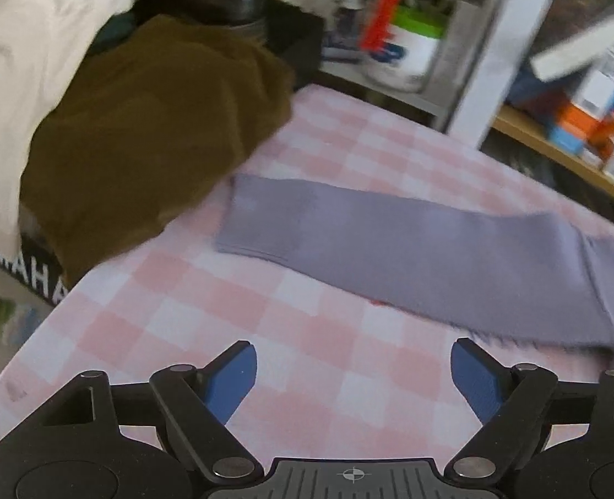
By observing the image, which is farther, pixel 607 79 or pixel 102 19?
pixel 607 79

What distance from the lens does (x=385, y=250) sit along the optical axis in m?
0.27

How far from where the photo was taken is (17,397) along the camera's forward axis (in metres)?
0.15

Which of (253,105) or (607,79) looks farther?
(607,79)

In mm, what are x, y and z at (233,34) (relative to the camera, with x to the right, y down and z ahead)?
(-62, -170, 293)

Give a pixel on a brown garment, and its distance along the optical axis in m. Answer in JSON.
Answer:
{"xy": [144, 153], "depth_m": 0.230}

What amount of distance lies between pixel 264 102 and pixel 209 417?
25.3cm

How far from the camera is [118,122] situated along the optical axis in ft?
0.74

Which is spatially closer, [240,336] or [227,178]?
[240,336]

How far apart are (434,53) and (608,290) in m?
0.34

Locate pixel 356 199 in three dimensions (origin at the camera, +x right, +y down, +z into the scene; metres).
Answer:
(0.036, -0.037, 0.304)

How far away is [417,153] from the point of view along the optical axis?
1.269 ft

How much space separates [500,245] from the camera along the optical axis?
0.31m

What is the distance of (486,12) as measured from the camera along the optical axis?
390 millimetres

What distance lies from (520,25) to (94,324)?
17.15 inches

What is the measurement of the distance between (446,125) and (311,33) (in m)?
0.19

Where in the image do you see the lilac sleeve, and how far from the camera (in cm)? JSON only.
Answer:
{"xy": [409, 253], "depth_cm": 27.6}

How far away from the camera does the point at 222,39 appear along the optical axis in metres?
0.29

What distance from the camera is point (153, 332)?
0.20 meters
